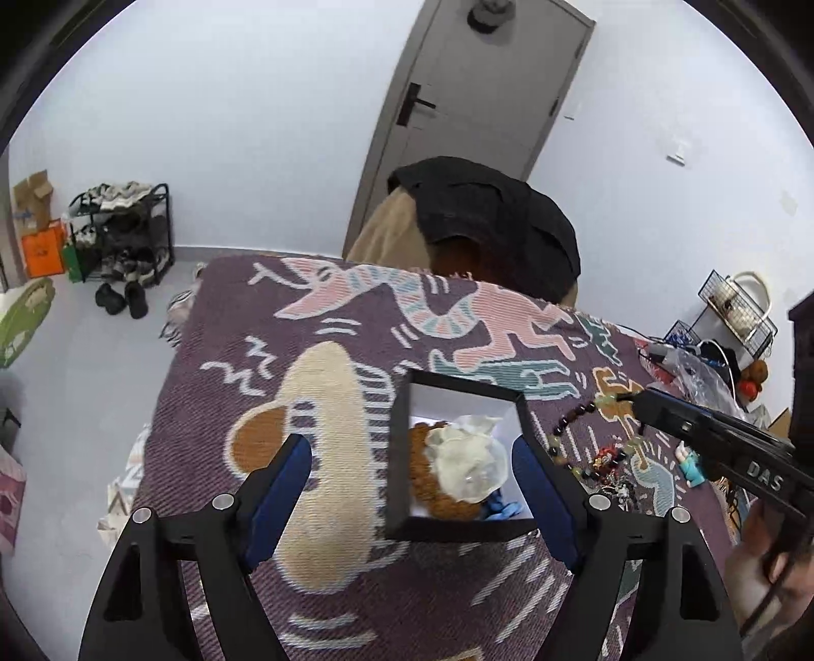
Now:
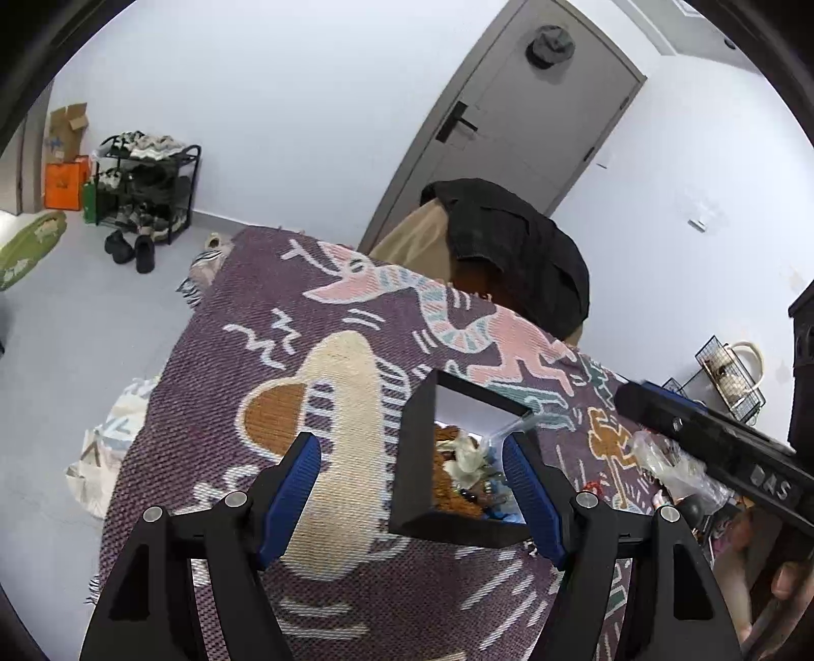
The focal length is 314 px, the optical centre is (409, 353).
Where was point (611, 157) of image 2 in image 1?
[577, 107]
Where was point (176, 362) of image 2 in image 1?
[162, 410]
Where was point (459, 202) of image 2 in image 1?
[423, 184]
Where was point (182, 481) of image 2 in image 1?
hidden
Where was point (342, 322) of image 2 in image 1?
[316, 334]
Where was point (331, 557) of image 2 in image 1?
[331, 570]
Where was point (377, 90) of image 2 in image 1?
[327, 90]
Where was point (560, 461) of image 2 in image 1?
[568, 435]
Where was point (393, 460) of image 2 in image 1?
[383, 466]
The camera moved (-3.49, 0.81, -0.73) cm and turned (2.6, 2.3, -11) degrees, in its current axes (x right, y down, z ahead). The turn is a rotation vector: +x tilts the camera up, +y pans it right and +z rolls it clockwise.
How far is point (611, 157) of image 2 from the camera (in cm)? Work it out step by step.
Match in image 1: (577, 107)
Lens distortion: too large to triangulate
Depth ≈ 116.3 cm
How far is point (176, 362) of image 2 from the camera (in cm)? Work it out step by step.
Match in image 1: (162, 410)
Lens distortion: too large to triangulate
Depth ≈ 18.4 cm
